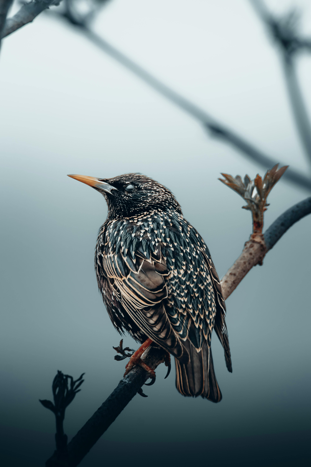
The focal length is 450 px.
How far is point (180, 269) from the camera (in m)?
0.281
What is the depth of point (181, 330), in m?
0.259
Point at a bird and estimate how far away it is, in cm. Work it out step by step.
Location: (159, 279)
Edge pixels: (116, 177), (213, 401)
Size in the image = sqrt((213 - 116)^2 + (401 - 177)^2) = 244 px
True size ≈ 15.5 cm
Depth = focal length * true size / size in the image = 450 * 15.5 / 244 = 28.6 cm
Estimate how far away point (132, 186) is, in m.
0.332
